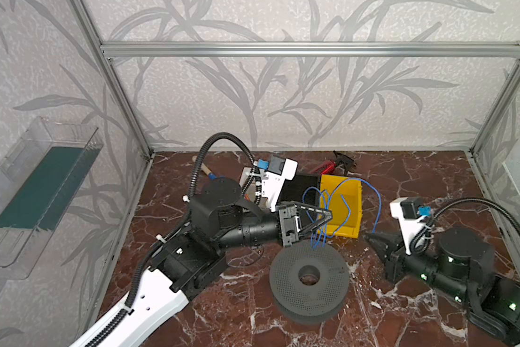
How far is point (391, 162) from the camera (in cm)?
120.8
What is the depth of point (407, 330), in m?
0.849
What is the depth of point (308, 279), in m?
0.926
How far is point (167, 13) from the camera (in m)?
0.906
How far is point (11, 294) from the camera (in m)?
0.694
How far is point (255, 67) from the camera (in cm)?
103.3
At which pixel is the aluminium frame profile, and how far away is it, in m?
(110, 50), 0.957 m
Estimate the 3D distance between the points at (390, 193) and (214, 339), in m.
0.671
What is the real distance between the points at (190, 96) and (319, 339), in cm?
80.9
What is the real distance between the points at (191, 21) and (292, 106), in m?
0.393
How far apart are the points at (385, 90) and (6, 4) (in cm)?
95.6
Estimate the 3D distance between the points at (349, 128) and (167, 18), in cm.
65.9
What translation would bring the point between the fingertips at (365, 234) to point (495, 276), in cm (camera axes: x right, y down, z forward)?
17.4, 4.3, -13.9
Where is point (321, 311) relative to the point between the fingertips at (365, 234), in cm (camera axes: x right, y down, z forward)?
-7.6, 20.3, 13.3
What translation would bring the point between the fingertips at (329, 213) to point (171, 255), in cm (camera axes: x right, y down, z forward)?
-23.4, 4.8, -10.7
